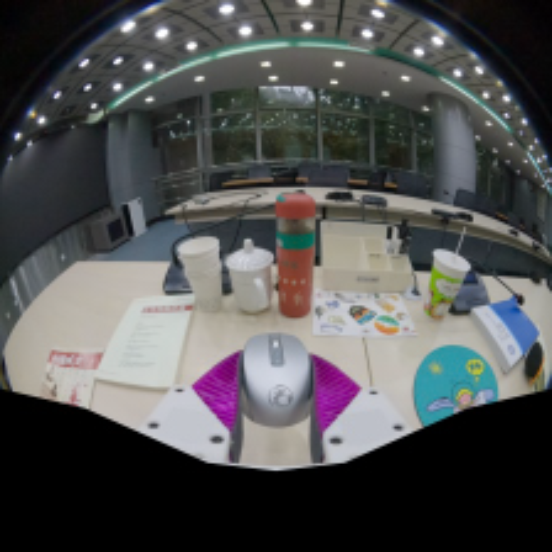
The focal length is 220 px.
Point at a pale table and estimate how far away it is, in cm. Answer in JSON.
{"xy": [370, 358], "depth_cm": 31.1}
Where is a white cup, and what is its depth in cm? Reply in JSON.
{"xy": [200, 264], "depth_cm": 37.7}
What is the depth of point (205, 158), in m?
4.390
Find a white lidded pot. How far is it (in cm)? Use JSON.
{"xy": [250, 277], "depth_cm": 37.1}
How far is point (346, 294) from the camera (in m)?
0.471
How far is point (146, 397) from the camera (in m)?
0.244
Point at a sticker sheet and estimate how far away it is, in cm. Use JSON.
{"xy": [365, 314], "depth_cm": 40.7}
